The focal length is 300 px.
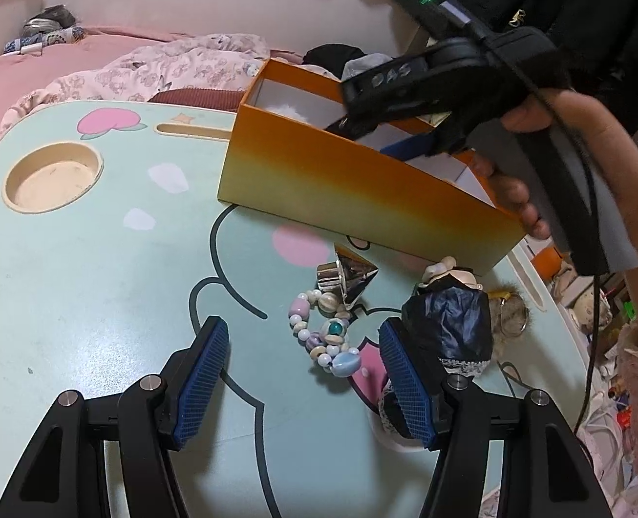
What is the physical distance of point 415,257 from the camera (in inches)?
9.07

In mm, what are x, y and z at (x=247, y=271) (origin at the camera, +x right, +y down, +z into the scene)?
(-38, 7, 157)

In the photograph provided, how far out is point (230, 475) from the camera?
0.090 meters

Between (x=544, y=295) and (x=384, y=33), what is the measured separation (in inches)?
56.01

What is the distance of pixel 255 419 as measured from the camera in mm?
109

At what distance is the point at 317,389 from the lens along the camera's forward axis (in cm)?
13.0

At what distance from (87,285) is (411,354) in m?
0.141

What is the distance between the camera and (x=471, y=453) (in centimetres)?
5.1

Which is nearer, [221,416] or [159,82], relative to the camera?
[221,416]

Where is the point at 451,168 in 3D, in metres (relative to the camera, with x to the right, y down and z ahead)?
(0.142, -0.095, 0.287)

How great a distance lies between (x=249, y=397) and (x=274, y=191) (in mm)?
118

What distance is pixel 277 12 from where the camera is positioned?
0.990 metres

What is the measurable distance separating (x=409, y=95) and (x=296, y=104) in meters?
0.126

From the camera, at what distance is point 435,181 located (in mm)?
176

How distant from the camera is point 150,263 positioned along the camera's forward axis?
13.4cm

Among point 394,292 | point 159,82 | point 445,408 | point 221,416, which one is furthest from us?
point 159,82

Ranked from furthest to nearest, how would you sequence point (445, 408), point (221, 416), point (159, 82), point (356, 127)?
1. point (159, 82)
2. point (356, 127)
3. point (221, 416)
4. point (445, 408)

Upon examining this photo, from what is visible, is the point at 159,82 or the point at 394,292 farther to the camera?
the point at 159,82

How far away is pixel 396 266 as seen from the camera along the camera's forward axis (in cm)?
21.2

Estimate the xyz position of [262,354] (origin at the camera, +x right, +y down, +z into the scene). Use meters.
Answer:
(-0.025, 0.044, 0.131)

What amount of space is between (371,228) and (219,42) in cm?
105.8

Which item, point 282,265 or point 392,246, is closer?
point 282,265

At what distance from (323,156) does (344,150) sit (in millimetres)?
13
